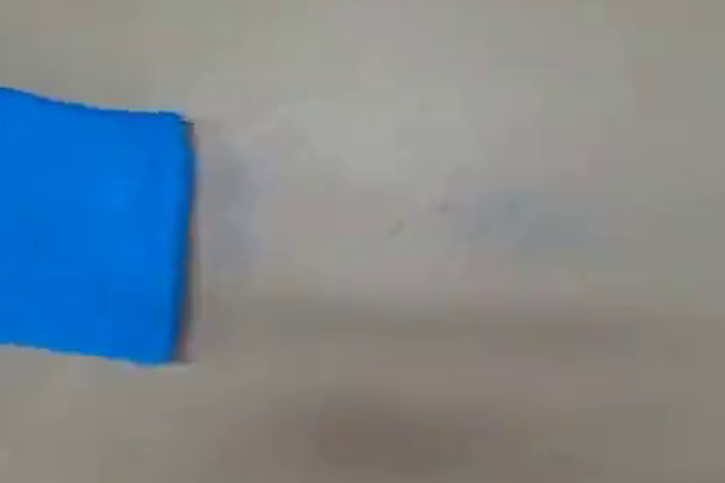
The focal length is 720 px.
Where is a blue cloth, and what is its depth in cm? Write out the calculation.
Position in the image: (69, 194)
Edge pixels: (50, 348), (78, 105)
Size in the image = √((78 - 50)² + (348 - 105)²) = 245 px
True size ≈ 17.8 cm
Depth = focal length · true size / size in the image = 720 · 17.8 / 245 = 52.3 cm
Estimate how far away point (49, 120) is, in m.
0.512
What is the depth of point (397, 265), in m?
0.540
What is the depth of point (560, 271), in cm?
53.4
